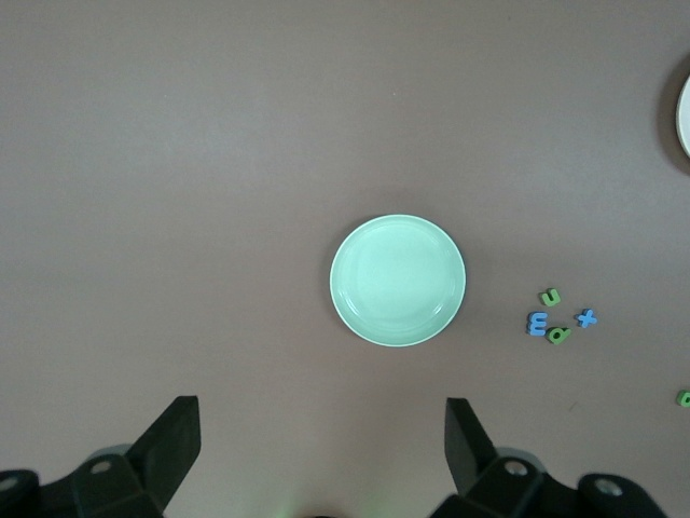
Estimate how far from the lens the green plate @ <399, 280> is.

around 64.1 centimetres

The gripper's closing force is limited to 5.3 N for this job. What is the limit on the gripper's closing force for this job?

The closing force is limited to 5.3 N.

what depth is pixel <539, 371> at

around 67.0 centimetres

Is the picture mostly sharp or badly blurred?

Mostly sharp

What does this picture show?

A mint-green plate sits on a plain grayish surface with a few small green and blue letter-like pieces to its right, a white object at the right edge, and black gripper parts at the bottom.

